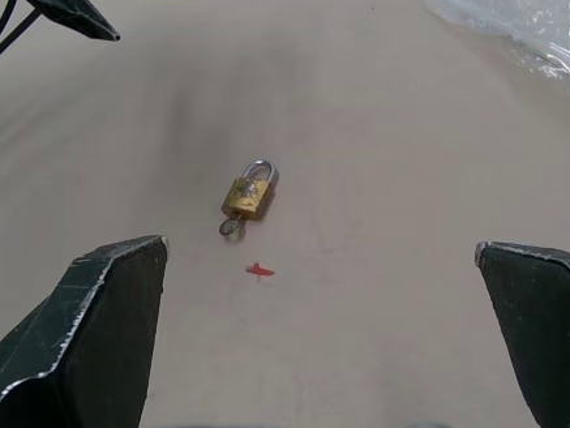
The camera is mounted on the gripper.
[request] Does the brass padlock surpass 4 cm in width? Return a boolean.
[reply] False
